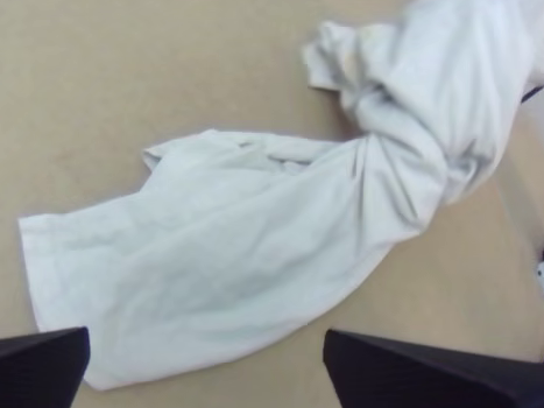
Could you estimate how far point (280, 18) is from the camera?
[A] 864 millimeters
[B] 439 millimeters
[B] 439 millimeters
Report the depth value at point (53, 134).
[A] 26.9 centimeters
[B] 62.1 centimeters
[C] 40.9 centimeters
[A] 26.9 centimeters
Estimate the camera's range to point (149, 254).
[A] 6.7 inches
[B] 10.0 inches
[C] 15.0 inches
[B] 10.0 inches
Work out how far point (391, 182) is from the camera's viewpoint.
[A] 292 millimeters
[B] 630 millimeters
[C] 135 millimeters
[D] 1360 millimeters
[A] 292 millimeters
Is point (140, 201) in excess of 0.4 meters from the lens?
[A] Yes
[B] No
[B] No
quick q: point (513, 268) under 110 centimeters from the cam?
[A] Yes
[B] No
[A] Yes
